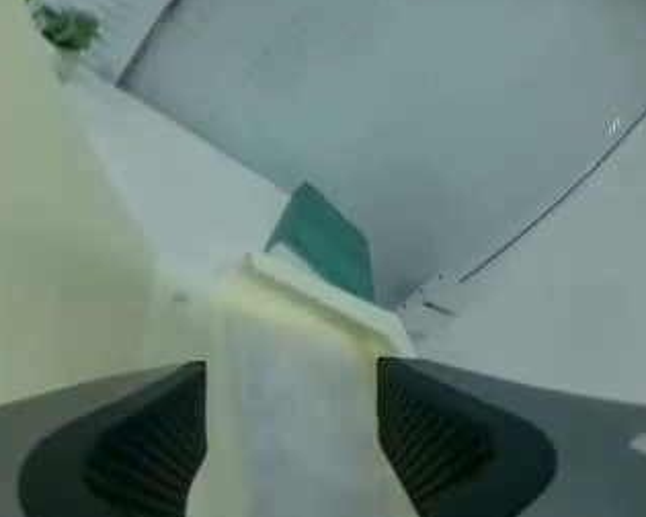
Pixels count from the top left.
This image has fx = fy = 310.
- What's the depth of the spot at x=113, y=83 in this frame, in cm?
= 35.9
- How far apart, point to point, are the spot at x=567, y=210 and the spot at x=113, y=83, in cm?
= 119.8
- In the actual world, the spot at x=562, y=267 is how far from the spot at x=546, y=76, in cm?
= 55.0
